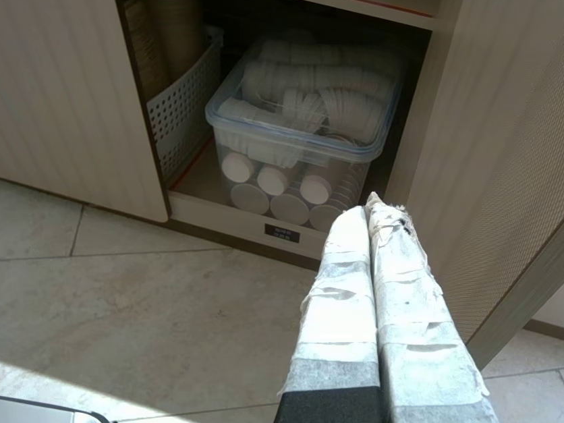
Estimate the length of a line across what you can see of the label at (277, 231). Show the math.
Actual size ≈ 7.1 cm
Endpoints: (264, 228), (298, 238)
Size in pixels = √((298 − 264)² + (238 − 228)²) = 35 px
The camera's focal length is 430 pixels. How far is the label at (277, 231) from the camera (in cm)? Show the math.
Distance from the camera = focal length × actual size ÷ size in pixels = 430 × 7.1 ÷ 35 = 87.2 cm
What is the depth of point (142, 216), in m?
0.951
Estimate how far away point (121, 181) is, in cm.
81.8
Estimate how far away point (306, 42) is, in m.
0.919
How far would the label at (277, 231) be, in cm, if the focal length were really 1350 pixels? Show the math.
Distance from the camera = focal length × actual size ÷ size in pixels = 1350 × 7.1 ÷ 35 = 273.9 cm
